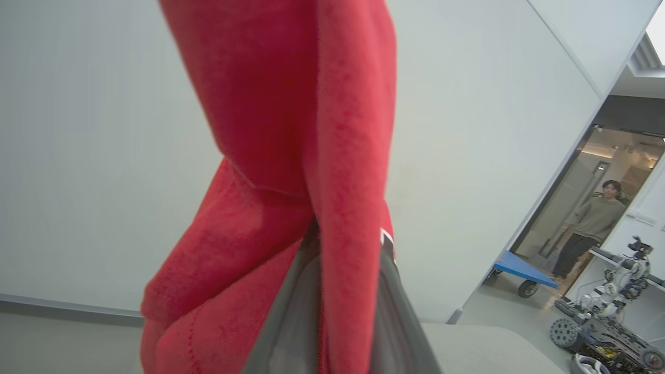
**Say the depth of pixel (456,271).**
Approximately 1.021 m

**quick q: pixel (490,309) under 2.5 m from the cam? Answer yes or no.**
Yes

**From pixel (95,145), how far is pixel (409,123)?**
Approximately 0.713 m

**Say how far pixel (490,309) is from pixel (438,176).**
Approximately 1.686 m

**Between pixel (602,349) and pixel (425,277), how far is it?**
Approximately 1.774 m

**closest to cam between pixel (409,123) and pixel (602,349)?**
Pixel (409,123)

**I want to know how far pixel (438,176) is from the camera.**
Approximately 0.798 m

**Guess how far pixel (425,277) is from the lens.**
Approximately 0.968 m

